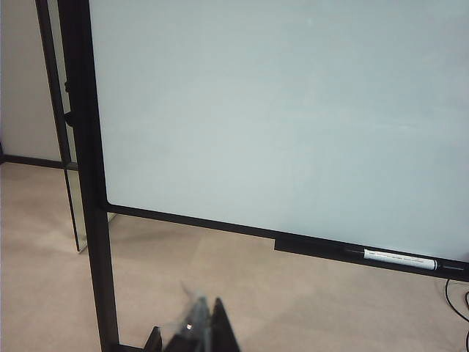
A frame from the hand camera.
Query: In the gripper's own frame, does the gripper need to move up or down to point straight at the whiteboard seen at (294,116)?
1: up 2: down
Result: 2
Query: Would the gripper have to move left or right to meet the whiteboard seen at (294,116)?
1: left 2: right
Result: 2
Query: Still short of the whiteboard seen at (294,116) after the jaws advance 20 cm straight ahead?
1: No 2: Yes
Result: 2
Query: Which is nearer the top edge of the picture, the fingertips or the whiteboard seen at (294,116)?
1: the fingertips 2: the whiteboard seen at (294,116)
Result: 2
